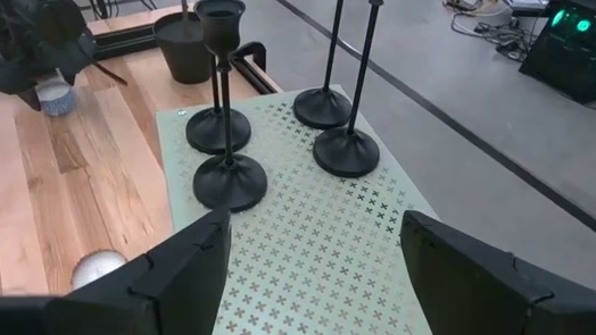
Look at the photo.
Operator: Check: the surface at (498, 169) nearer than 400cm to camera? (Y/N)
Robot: Y
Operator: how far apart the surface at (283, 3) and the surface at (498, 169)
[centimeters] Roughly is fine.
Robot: 216cm
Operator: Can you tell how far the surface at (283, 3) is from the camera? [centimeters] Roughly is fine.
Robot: 309cm
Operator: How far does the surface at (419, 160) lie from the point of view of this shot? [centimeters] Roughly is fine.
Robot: 191cm
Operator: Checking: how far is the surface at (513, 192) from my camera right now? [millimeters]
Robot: 1794mm
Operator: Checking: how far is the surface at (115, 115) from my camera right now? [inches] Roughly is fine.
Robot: 25in
